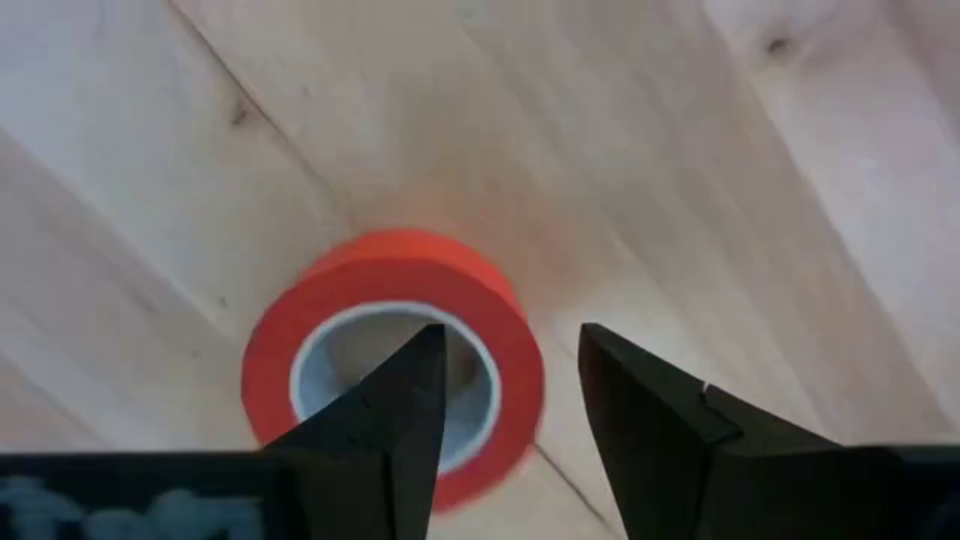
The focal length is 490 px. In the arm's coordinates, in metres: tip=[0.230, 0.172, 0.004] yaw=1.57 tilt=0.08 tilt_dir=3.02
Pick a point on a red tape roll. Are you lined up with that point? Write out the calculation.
Red tape roll: at (405, 264)
Where the gripper would land: (525, 350)
Gap right in the picture ≈ -0.023 m
Gap up in the picture ≈ 0.023 m
Picture right, in the arm's axes = (cos(yaw), sin(yaw)) = (cos(1.57), sin(1.57)) = (0.001, 1.000)
Picture up, in the arm's axes = (-sin(yaw), cos(yaw)) = (-1.000, 0.001)
Move = gap right · picture right + gap up · picture up = -0.023 · (0.001, 1.000) + 0.023 · (-1.000, 0.001) = (-0.023, -0.023) m
New position = tip + move = (0.230, 0.172) + (-0.023, -0.023) = (0.207, 0.149) m
Length of the move = √((-0.023)² + (-0.023)²) = 0.033 m
Lined up (within 0.02 m)? 0.033 ≥ 0.02, so no
